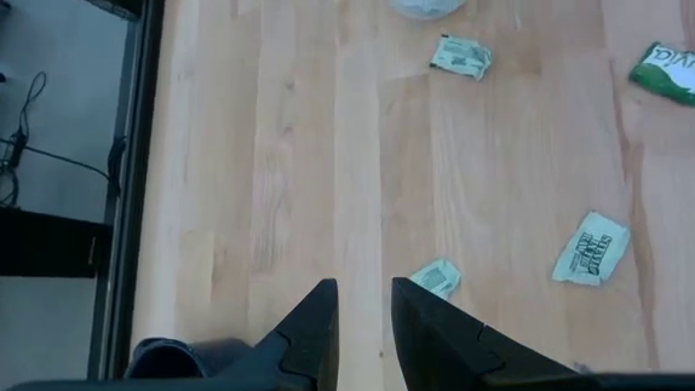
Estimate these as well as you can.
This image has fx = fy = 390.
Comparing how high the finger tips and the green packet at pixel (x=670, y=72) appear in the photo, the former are lower.
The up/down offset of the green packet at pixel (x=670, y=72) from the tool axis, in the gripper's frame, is 0.062 meters up.
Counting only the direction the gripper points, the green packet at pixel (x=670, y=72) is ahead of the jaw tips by 0.209 meters.
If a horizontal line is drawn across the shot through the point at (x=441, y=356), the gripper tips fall above it.
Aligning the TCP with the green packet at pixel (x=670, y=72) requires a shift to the right.
